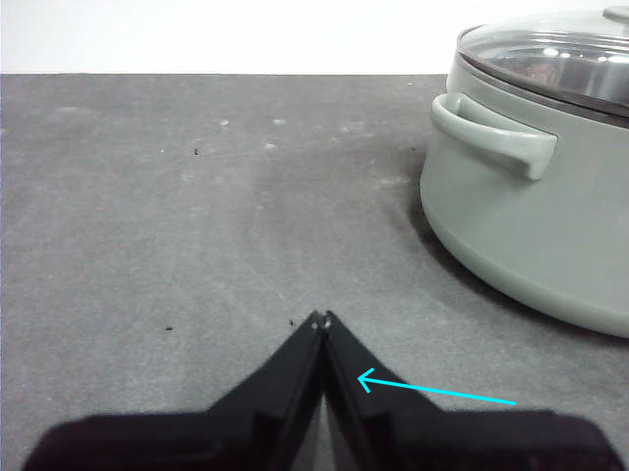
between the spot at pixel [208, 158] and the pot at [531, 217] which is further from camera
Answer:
the spot at pixel [208, 158]
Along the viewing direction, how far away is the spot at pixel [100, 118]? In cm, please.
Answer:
53.0 centimetres
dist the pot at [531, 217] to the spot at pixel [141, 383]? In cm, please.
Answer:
22.9 centimetres
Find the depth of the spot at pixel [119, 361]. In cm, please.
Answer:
24.8 centimetres
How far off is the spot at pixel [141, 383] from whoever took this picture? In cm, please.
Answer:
23.8 centimetres
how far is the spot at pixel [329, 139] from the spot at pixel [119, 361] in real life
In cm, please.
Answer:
34.4 centimetres
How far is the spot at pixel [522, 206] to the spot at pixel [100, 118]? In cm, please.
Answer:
48.2 centimetres
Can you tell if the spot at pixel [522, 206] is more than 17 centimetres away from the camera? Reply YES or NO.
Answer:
YES
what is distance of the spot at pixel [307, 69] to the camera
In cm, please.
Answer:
72.7 centimetres
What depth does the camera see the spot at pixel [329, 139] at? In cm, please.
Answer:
51.4 centimetres
